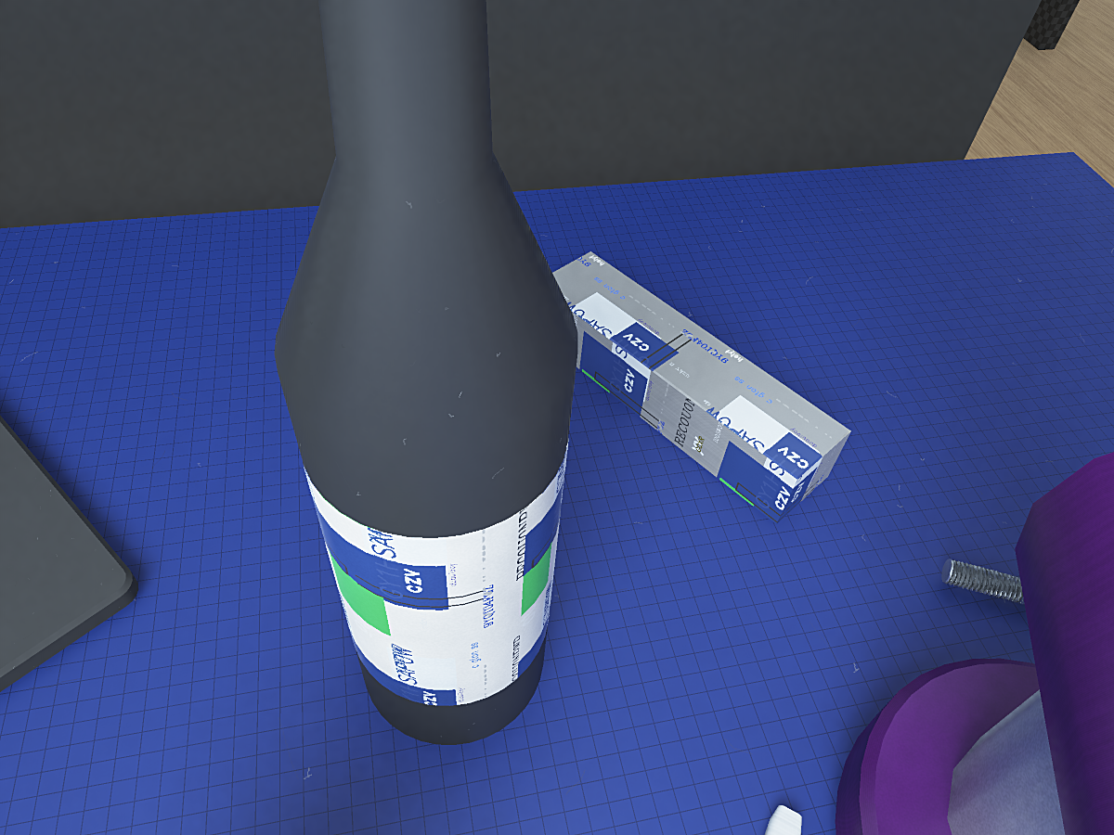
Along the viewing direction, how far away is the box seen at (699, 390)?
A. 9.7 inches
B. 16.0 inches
B
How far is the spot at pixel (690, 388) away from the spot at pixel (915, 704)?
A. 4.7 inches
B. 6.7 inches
B
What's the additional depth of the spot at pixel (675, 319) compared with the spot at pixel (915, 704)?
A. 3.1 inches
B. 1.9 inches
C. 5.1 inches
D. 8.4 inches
C
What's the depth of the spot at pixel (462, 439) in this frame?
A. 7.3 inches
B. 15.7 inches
A
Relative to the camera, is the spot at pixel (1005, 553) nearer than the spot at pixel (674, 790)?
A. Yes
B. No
B
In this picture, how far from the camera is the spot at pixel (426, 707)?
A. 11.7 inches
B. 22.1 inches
A
